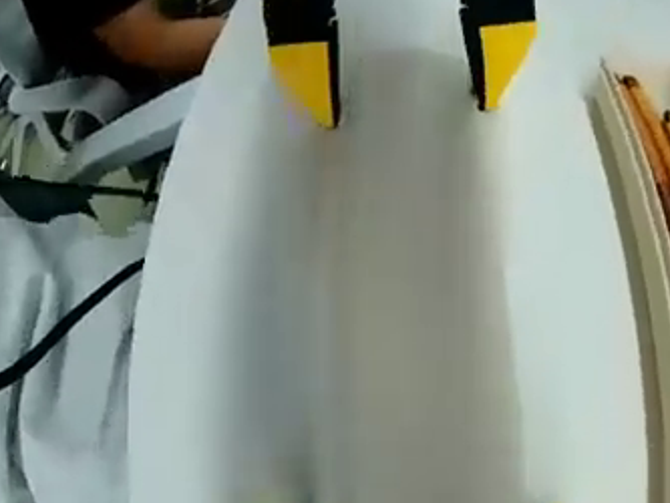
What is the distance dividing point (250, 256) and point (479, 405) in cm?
9.6

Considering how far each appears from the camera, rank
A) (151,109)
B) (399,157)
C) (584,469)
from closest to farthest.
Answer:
(584,469) < (399,157) < (151,109)

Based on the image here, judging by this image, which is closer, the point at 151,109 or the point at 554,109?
the point at 554,109

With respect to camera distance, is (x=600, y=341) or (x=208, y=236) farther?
(x=208, y=236)

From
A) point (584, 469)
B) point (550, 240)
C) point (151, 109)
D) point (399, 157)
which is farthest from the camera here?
point (151, 109)

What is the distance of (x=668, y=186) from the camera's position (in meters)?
0.125

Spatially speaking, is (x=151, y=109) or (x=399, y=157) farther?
(x=151, y=109)

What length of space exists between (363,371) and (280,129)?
0.362ft

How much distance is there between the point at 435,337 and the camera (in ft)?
0.416

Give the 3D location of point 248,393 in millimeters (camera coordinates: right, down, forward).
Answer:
(-30, 46, 134)

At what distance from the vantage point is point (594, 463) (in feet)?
0.331

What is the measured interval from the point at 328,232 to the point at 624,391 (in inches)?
4.58

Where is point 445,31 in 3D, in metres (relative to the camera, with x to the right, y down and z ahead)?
(0.050, -0.117, 0.195)

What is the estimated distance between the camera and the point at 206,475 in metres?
0.125

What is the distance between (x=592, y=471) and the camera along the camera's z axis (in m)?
0.100

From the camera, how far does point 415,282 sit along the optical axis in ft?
0.446

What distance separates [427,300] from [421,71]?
0.360ft

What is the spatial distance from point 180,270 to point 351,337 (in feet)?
0.246

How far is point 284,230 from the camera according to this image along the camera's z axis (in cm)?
15.8

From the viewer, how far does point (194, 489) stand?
0.408 feet

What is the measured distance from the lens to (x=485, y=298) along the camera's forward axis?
13.0 cm

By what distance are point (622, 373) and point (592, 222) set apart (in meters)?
0.057

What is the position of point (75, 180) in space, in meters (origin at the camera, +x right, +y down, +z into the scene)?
(-0.248, -0.077, 0.346)
